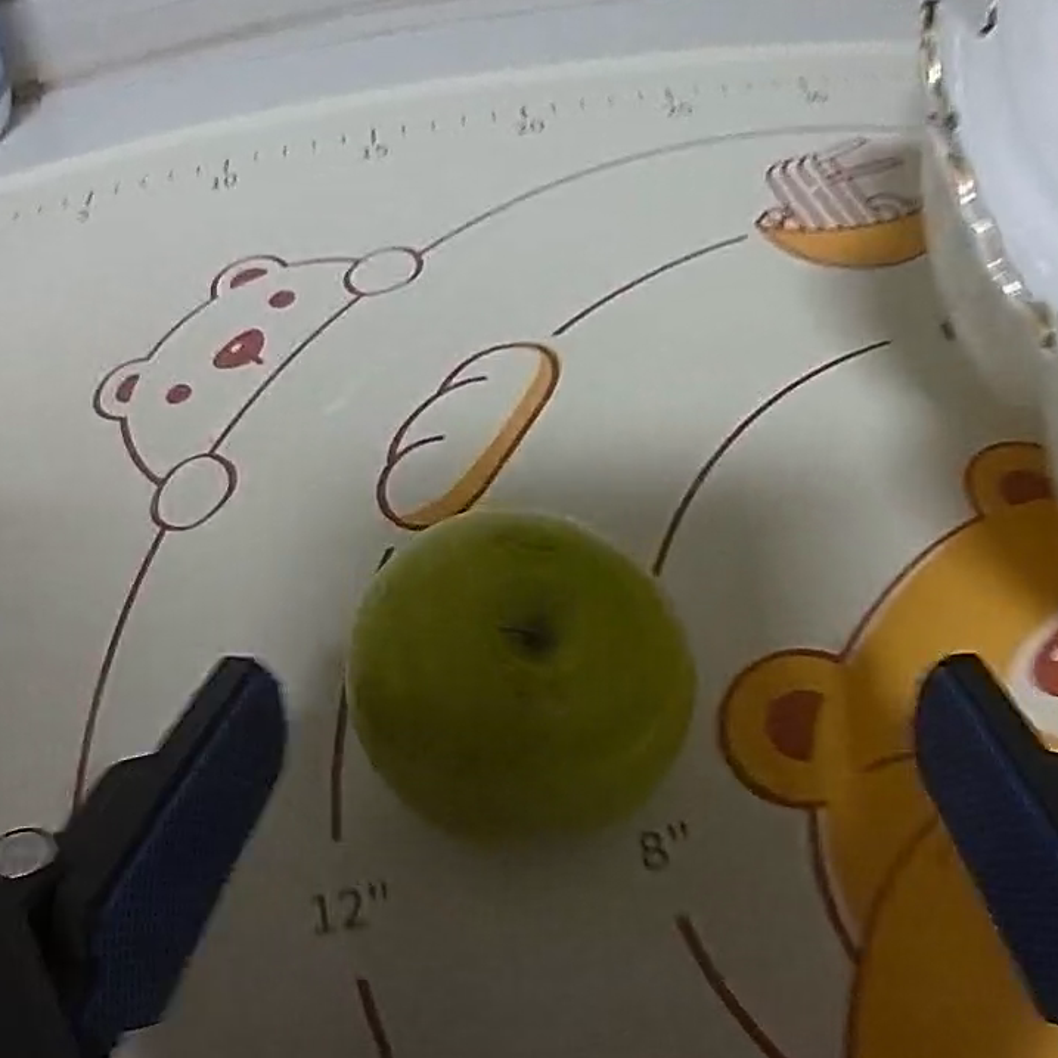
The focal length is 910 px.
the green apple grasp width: 1.8 in.
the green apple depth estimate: 4.2 in.
